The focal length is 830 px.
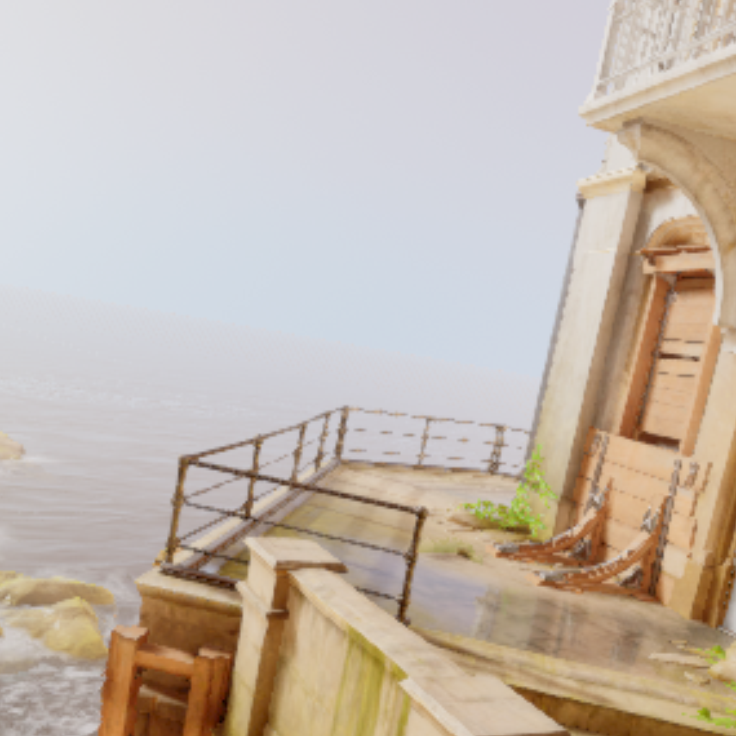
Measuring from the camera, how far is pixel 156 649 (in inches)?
243

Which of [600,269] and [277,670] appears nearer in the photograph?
[277,670]

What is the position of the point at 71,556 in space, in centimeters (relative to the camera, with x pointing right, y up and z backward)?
(-1272, -820, -3391)

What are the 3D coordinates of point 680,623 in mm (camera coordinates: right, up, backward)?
(3112, -2605, -8138)

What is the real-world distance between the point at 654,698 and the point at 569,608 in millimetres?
2123

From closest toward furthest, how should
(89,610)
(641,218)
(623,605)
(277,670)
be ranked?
(277,670), (623,605), (641,218), (89,610)

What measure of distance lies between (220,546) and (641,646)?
12.8 feet

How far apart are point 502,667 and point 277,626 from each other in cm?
172

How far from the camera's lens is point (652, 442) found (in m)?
10.1

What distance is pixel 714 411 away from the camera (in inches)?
343

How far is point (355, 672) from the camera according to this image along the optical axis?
4576 mm

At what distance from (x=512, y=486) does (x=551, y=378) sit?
4714 millimetres

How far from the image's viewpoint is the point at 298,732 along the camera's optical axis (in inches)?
201

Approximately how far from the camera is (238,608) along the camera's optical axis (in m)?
6.28

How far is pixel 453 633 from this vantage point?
258 inches

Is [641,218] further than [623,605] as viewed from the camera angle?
Yes

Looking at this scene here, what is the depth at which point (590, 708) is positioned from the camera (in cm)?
553

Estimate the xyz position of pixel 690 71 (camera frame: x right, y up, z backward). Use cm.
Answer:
(250, 224, -696)

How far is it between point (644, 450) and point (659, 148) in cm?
336

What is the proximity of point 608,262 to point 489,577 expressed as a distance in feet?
14.5

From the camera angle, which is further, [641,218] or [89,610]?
[89,610]

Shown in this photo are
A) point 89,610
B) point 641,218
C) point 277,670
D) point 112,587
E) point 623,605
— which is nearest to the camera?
point 277,670

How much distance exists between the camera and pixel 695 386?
9.08 meters
